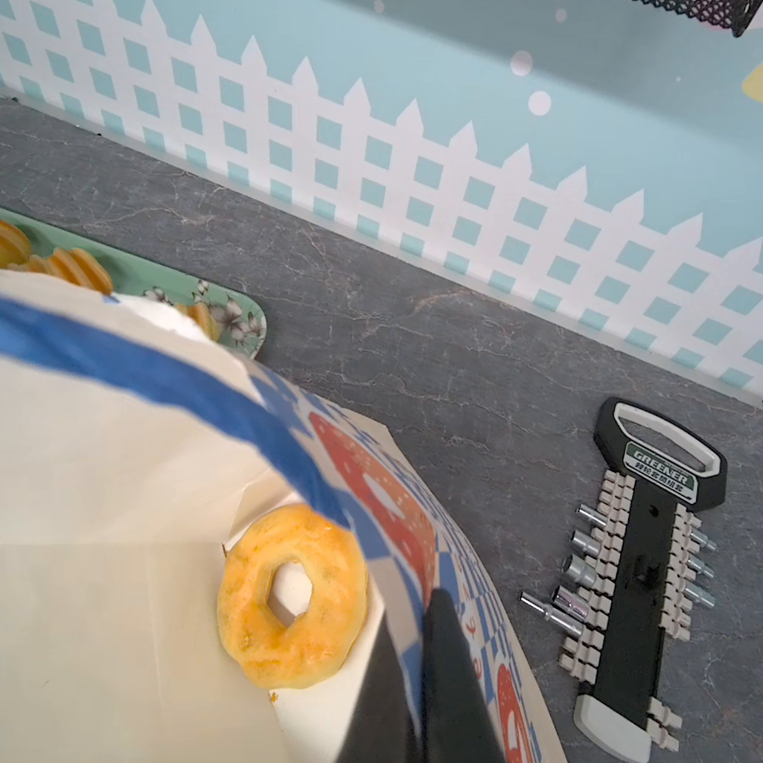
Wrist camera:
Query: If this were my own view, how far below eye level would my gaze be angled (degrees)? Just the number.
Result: 56
